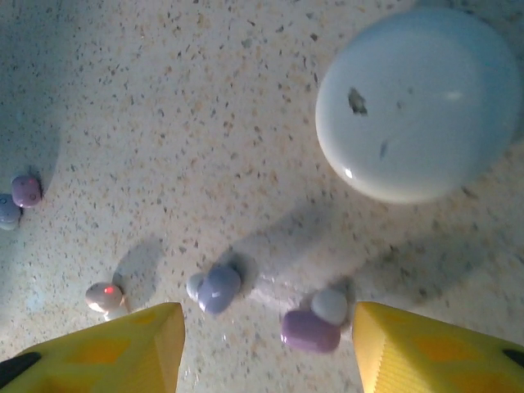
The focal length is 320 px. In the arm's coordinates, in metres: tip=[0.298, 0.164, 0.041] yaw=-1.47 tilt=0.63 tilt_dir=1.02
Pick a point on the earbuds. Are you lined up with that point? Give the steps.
Earbuds: pixel (309, 332)
Spot straight below the gripper: (310, 284)
Offset right in the image ≈ 0.004 m
Offset up in the image ≈ -0.013 m
Image right, in the arm's axes = (cos(yaw), sin(yaw)) = (cos(-1.47), sin(-1.47)) = (0.101, -0.995)
Image up, in the arm's axes = (-sin(yaw), cos(yaw)) = (0.995, 0.101)
Move = offset right × image right + offset up × image up = 0.004 × (0.101, -0.995) + (-0.013) × (0.995, 0.101) = (-0.013, -0.005) m
Target = tip + move = (0.298, 0.164) + (-0.013, -0.005) = (0.285, 0.159) m
Distance to move = √((-0.013)² + (-0.005)²) = 0.014 m
Lined up (within 0.02 m)? 0.014 < 0.02, so yes
